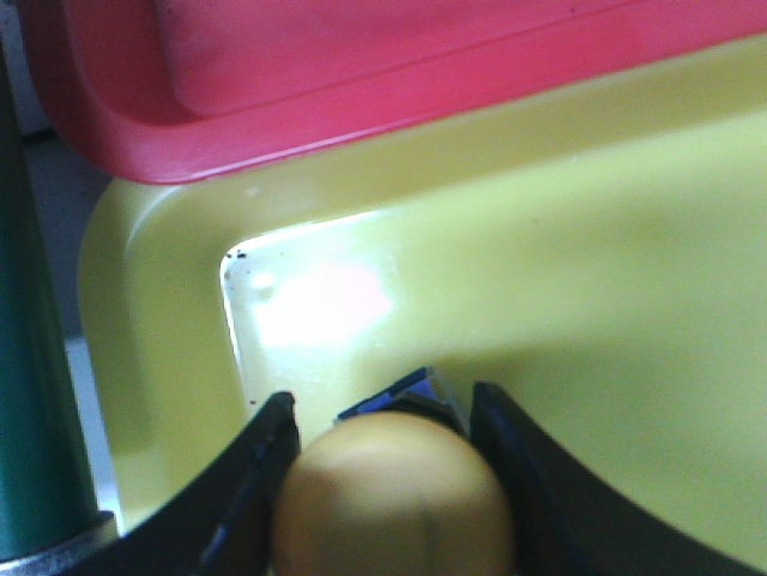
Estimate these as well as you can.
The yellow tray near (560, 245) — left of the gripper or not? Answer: No
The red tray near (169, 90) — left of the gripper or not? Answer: Yes
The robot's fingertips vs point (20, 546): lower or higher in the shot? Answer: Higher
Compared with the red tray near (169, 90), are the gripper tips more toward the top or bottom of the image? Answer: Bottom
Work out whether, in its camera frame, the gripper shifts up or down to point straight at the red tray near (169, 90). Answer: Up
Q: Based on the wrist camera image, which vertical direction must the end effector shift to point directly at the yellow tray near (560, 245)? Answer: Up
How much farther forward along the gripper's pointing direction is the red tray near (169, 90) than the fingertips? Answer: 0.080 m
